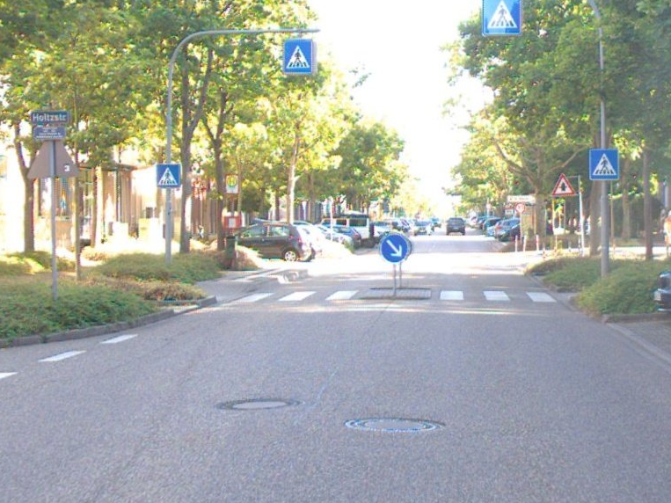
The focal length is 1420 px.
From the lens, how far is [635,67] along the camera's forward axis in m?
27.6

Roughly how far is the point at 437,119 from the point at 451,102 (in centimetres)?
145

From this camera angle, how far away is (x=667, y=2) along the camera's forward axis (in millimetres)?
17718

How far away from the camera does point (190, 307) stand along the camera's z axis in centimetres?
2760

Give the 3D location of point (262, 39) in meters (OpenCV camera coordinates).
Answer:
(-2.03, -5.70, 40.15)

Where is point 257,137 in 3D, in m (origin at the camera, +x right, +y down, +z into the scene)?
(-3.43, -4.84, 63.61)

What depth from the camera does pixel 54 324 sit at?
21.8 metres

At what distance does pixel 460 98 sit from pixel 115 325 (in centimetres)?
5148

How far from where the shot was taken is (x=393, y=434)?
1024 cm

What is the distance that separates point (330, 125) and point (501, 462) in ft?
180

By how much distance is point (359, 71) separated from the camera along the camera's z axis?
76.9 metres

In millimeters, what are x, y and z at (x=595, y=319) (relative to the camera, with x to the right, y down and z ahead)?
(4361, 1095, 23534)

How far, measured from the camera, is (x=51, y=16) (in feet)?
79.8

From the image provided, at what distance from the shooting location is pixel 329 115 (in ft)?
208

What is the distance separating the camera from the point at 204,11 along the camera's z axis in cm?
4019
